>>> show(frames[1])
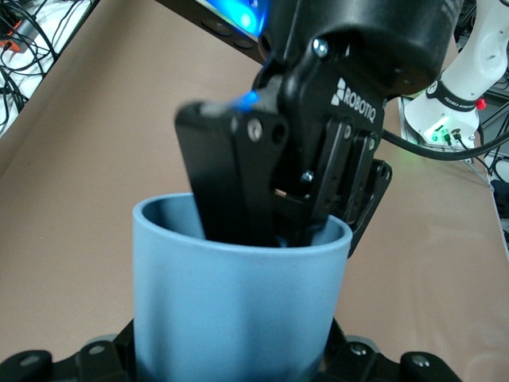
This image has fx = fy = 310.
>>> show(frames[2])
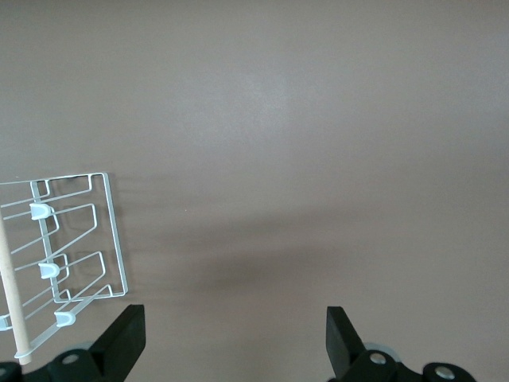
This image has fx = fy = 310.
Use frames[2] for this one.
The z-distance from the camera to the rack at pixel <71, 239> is 55.5 centimetres.
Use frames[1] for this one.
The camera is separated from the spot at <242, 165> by 9.4 centimetres.
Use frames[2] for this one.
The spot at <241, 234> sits 55.5 centimetres from the camera.
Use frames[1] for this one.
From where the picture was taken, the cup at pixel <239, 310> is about 8.3 centimetres away.
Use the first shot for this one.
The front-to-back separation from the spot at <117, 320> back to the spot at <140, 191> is 11.3 centimetres.
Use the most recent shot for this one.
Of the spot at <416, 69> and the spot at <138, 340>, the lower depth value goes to the spot at <138, 340>.
